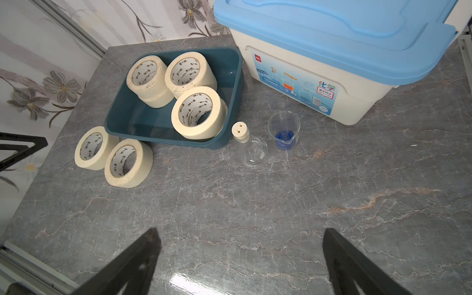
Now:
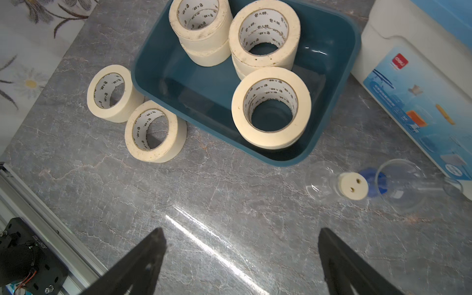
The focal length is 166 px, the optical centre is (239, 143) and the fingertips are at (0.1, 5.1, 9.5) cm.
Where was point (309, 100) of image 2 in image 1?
[218, 97]
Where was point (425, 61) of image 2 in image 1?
[264, 53]
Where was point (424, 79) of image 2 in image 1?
[270, 61]
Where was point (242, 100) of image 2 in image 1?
[177, 113]
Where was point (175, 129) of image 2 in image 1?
[141, 153]
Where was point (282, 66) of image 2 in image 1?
[200, 86]
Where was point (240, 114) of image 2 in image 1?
[177, 122]
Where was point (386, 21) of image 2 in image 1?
[239, 41]
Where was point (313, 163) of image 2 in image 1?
[244, 142]
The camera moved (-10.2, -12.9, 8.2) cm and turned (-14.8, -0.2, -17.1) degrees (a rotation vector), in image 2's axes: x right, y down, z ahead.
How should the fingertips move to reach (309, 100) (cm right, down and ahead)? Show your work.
In image 1: (218, 97)
Lens distortion: small
With the camera's turn undone = (218, 97) rotated by (14.8, 0.2, 17.1) degrees = (239, 42)
Parallax in x = 239 - 309 = -70 px
Pixels from centre = 239 - 239 = 0 px
Depth = (focal length * move right - pixels from centre * move ahead) / parallax = (166 * (-10.2) - 0 * 8.2) / (-70) = (-1693.2 - 0) / (-70) = -1693.2 / (-70) = 24.2 cm
Right of the camera: about 10.1 cm
Down from the camera: about -5.8 cm
Offset = (right, down, depth) - fingertips = (10.1, -5.8, 24.2) - (0.1, 5.1, 9.5) = (10.0, -10.9, 14.7) cm
Between the fingers? no
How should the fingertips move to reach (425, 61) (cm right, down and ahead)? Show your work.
In image 1: (264, 53)
Lens distortion: small
With the camera's turn undone = (264, 53) rotated by (14.8, 0.2, 17.1) degrees = (307, 2)
Parallax in x = 307 - 425 = -118 px
Pixels from centre = 307 - 239 = 68 px
Depth = (focal length * move right - pixels from centre * move ahead) / parallax = (166 * (-10.2) - 68 * 8.2) / (-118) = (-1693.2 - 557.6) / (-118) = -2250.8 / (-118) = 19.1 cm
Right of the camera: about 21.4 cm
Down from the camera: about -8.8 cm
Offset = (right, down, depth) - fingertips = (21.4, -8.8, 19.1) - (0.1, 5.1, 9.5) = (21.3, -13.9, 9.6) cm
Between the fingers? no
